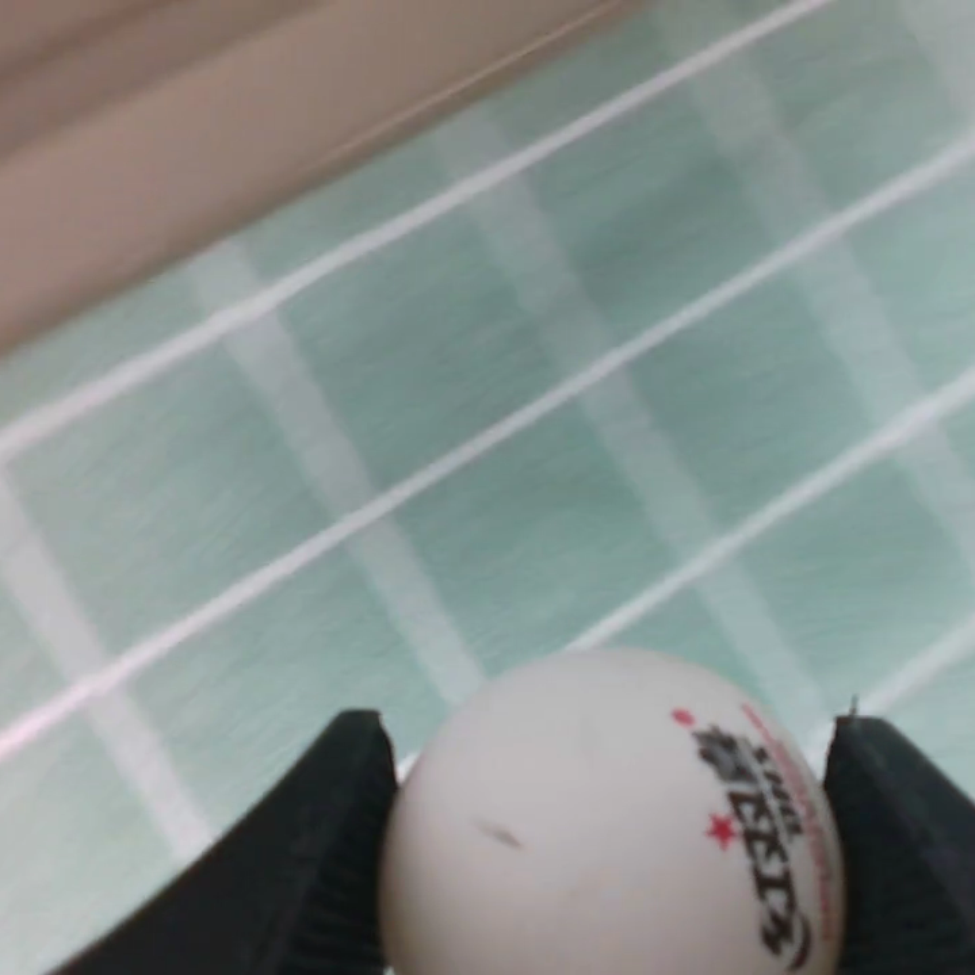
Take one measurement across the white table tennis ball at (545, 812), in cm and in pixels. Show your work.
Actual span ~ 3.6 cm
Edges: (392, 812), (829, 812)
Span in pixels = 829 - 392 = 437 px
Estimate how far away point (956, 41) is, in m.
0.236
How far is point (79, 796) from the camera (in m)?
0.185
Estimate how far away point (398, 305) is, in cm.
20.5
